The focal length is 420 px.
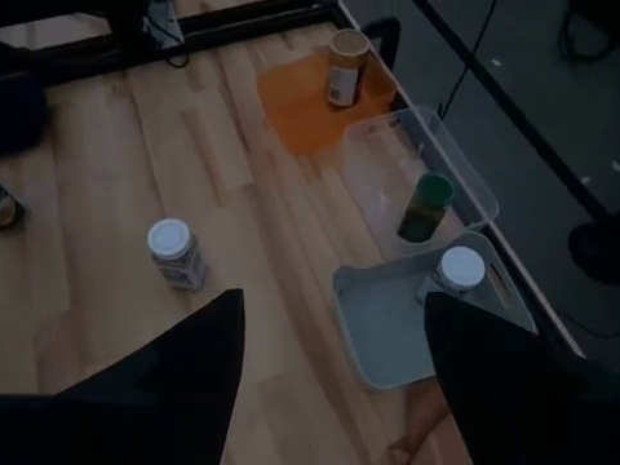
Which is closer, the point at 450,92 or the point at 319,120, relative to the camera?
the point at 319,120

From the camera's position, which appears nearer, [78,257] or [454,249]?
[454,249]

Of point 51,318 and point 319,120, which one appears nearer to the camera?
point 51,318

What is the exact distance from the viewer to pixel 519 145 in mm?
1743

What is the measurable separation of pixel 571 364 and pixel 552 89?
7.267 ft

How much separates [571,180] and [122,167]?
1.671 metres

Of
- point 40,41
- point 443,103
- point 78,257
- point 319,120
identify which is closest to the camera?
point 78,257

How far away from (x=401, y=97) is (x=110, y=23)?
0.485 m

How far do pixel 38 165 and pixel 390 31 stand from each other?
623 mm

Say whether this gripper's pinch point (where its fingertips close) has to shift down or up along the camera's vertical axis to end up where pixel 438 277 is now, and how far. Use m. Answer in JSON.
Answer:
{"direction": "down", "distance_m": 0.030}

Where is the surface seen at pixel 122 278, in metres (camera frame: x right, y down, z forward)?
(-0.242, 0.059, 0.536)

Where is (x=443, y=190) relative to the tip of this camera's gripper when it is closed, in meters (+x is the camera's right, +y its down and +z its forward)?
(0.144, -0.067, 0.375)

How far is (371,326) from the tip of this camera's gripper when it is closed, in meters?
0.421

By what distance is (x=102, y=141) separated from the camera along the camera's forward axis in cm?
64.4

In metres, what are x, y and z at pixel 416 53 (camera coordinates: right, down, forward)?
(0.504, -0.848, 2.006)

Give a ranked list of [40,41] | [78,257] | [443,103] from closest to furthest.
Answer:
[78,257] → [40,41] → [443,103]

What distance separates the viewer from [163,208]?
590mm

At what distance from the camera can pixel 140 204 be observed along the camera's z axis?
59.1 centimetres

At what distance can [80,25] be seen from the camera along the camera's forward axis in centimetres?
76.5

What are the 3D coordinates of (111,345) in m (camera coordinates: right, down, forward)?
(-0.236, 0.135, 0.494)

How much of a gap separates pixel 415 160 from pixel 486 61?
1.645 meters

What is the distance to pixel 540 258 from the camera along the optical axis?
58.94 inches

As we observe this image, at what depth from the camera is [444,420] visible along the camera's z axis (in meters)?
0.441

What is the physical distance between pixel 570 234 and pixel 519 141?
0.445 metres

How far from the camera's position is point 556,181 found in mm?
1660

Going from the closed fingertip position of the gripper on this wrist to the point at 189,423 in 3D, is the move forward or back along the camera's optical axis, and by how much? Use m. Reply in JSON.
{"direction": "back", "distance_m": 0.042}

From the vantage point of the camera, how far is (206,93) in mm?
703
